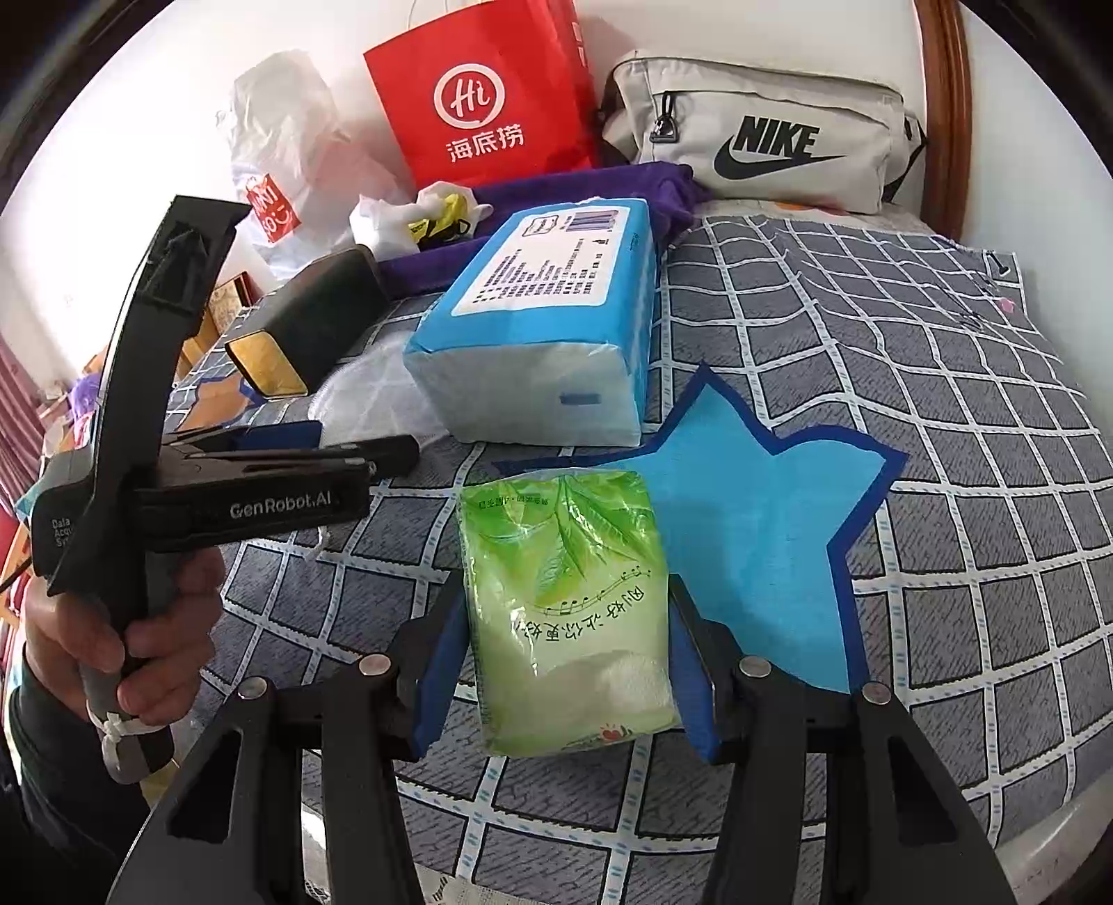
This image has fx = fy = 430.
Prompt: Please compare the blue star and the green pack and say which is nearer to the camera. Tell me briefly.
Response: The green pack is closer to the camera.

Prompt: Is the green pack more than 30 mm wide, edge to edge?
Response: yes

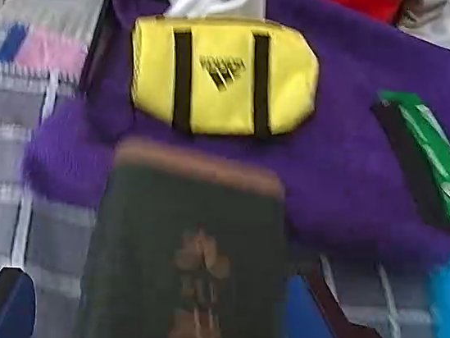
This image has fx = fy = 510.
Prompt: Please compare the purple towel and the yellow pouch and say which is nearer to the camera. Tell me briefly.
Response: The yellow pouch is closer to the camera.

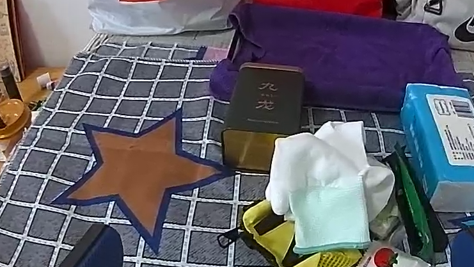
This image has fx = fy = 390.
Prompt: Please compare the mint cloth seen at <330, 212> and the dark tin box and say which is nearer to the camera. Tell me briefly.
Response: The mint cloth is closer to the camera.

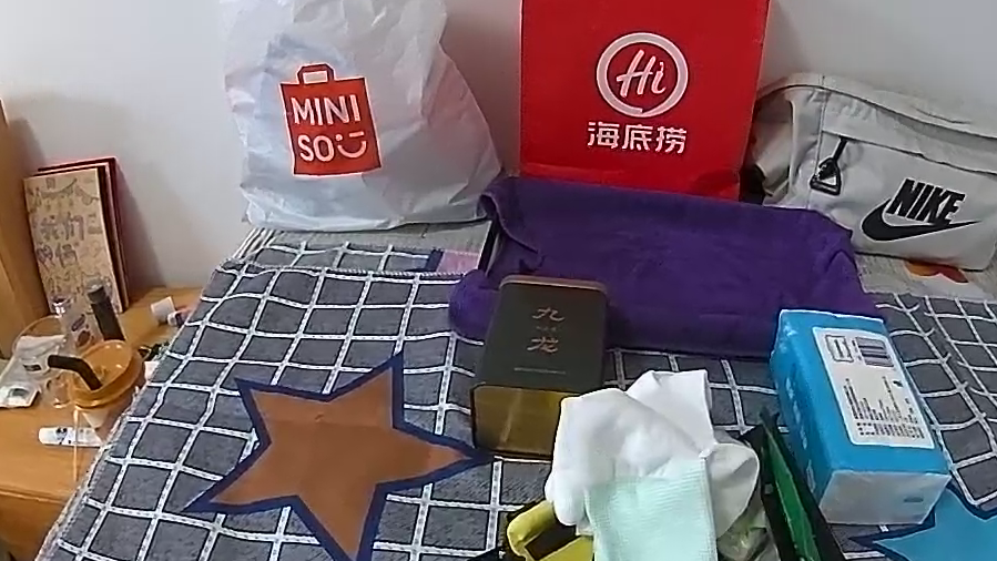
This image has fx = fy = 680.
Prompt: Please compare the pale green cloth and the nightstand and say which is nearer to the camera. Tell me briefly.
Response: The pale green cloth is closer to the camera.

